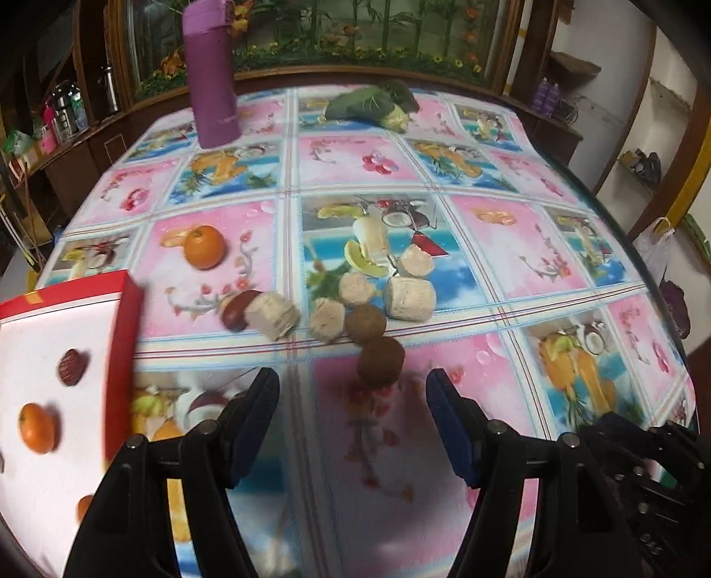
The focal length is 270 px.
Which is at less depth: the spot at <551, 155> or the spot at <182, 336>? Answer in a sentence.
The spot at <182, 336> is nearer.

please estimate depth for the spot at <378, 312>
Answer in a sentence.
I'd estimate 14.9cm.

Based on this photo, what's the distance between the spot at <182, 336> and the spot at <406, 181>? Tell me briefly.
24.5cm or so.

